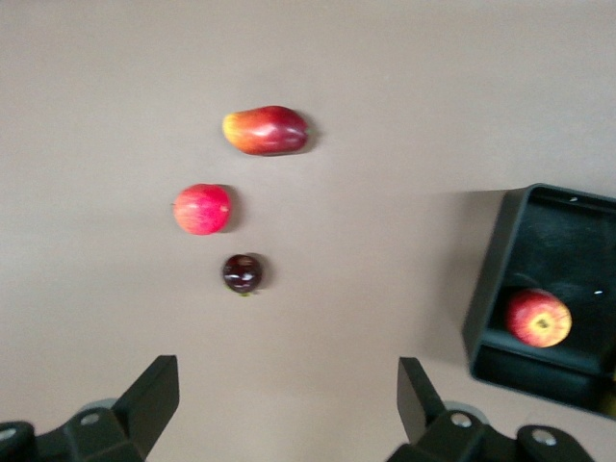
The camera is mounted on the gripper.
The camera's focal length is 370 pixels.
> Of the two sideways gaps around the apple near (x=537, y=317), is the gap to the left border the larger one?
yes
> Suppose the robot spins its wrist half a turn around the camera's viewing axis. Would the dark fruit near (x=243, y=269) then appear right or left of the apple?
right
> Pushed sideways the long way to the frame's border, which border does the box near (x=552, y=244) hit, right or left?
left
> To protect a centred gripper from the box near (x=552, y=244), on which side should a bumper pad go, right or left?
right
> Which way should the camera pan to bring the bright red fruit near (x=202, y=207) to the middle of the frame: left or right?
left
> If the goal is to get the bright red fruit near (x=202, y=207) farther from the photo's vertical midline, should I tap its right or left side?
right
